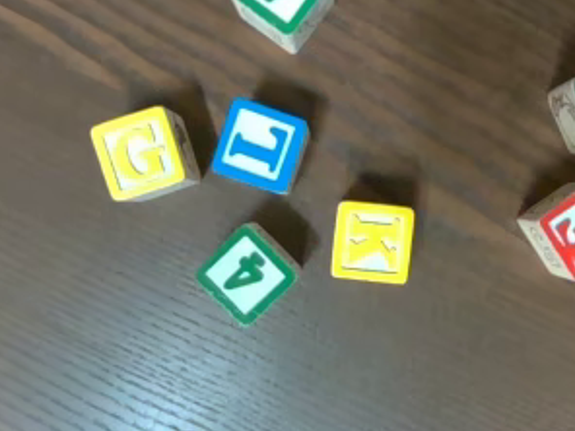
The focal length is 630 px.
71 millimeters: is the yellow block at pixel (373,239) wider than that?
No.
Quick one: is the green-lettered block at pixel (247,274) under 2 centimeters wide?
No.
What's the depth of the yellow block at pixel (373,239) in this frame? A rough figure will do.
Around 25 centimeters.
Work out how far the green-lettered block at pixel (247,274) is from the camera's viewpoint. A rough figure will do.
Around 25 centimeters.
